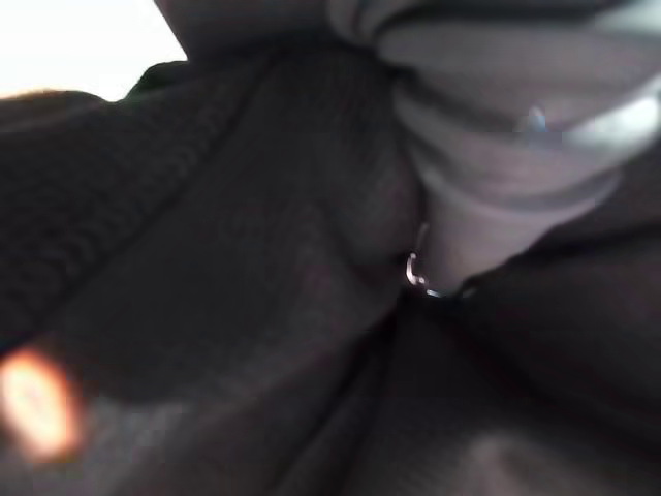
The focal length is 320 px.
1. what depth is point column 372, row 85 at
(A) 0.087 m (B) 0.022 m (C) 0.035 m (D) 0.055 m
(A) 0.087 m
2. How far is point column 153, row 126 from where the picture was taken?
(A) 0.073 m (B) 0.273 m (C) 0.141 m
(A) 0.073 m
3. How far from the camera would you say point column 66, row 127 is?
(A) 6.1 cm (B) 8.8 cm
(A) 6.1 cm
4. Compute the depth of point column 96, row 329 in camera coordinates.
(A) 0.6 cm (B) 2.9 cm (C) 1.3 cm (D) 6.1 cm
(D) 6.1 cm
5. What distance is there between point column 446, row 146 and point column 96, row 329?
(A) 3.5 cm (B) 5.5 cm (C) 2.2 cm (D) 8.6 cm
(D) 8.6 cm
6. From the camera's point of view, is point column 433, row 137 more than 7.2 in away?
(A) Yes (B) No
(B) No
